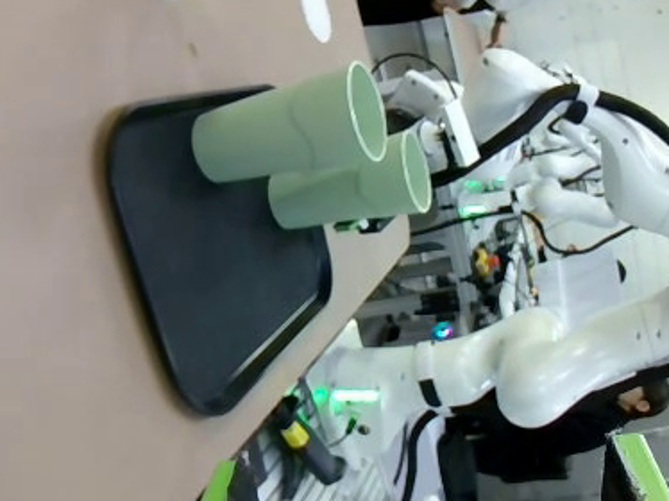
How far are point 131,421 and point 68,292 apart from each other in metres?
0.105

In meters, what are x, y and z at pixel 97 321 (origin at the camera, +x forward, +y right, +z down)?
(0.438, -0.167, 0.050)

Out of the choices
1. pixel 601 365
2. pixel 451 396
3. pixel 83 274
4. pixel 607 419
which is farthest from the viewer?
pixel 607 419

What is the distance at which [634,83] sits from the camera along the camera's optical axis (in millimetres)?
4686

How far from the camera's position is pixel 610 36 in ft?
15.301

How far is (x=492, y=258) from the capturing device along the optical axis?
8.404ft

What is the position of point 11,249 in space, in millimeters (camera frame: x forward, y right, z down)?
(374, -202, 1)

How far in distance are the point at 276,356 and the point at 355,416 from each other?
1.487 feet

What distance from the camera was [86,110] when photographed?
453 mm

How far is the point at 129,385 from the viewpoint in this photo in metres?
0.455

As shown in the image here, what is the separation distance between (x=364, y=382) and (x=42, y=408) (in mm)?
719

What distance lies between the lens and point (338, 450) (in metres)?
1.007

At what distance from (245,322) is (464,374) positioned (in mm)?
496

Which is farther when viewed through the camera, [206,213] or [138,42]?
[206,213]

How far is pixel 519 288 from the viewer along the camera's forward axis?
2.626 meters

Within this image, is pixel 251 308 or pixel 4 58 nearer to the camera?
pixel 4 58

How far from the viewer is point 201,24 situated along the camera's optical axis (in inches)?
24.18

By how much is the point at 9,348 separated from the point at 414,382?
750 millimetres

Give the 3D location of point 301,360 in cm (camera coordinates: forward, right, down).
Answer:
(70.5, -3.7, 12.0)

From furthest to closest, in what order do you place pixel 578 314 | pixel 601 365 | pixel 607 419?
pixel 607 419, pixel 578 314, pixel 601 365

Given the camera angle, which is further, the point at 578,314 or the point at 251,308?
the point at 578,314

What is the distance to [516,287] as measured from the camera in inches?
103.21

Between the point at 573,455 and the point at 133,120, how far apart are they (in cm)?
286.2
